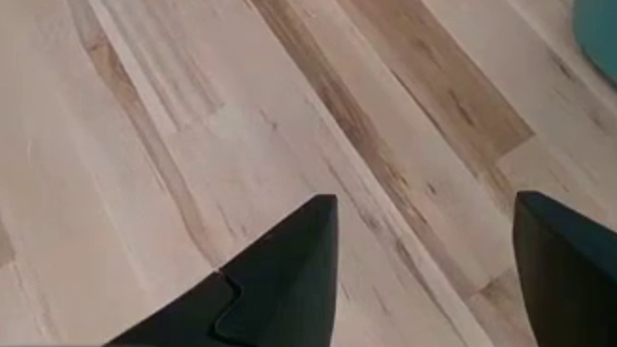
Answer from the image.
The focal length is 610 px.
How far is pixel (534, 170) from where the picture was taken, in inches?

12.5 inches.

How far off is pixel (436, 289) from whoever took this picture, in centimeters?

Somewhere near 30.4 centimeters.

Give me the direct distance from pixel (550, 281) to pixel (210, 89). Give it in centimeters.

About 29.9 centimeters.

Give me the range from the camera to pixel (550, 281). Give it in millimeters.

Estimated at 87 millimeters.

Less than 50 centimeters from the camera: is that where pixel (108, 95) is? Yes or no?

Yes

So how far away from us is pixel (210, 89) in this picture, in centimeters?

36.4 centimeters, roughly.

